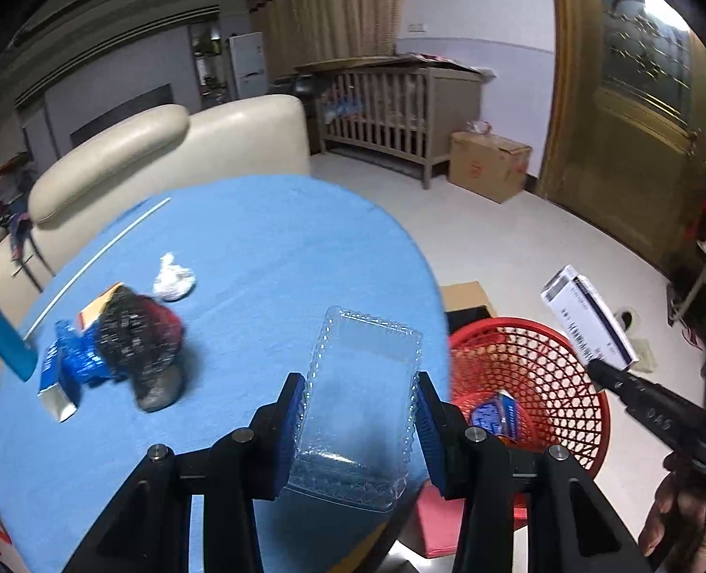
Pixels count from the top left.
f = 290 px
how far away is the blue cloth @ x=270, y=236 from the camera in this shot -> About 0.41 m.
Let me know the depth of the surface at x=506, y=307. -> About 1.08 m.
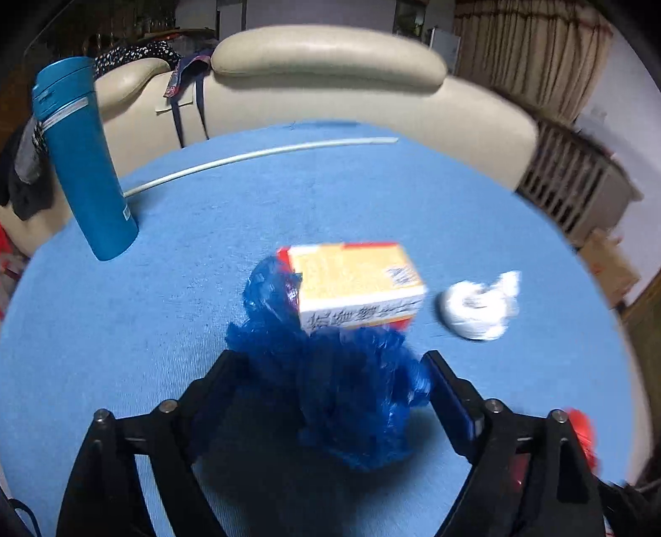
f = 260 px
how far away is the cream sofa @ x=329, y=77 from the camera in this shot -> About 0.43 m.
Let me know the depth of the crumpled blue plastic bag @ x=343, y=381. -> About 0.09 m.
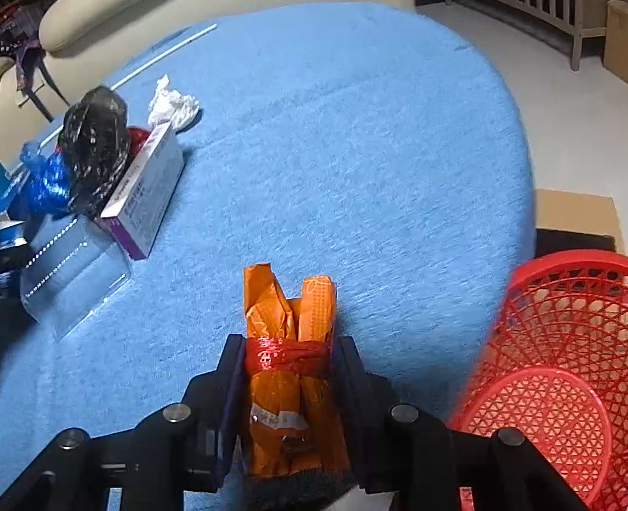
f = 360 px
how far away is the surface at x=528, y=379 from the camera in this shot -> About 0.28 m.
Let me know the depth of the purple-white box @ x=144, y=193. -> About 0.23 m.
